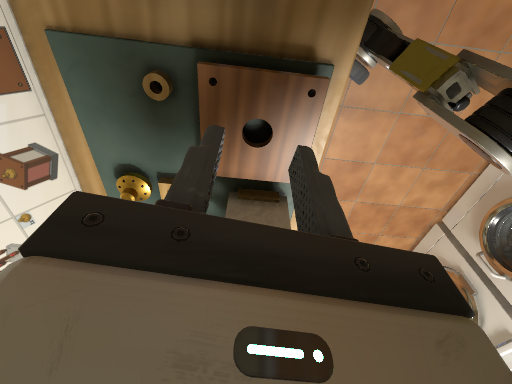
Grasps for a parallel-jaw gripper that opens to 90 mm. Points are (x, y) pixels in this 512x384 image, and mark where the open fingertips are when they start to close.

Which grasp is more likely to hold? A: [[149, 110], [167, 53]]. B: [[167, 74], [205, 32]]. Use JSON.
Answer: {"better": "A", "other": "finger_hits_object"}

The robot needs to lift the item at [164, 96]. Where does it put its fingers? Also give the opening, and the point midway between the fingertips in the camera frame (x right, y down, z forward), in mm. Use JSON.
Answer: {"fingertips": [[142, 63], [175, 102]], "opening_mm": 54, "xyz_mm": [-122, -137, 298]}

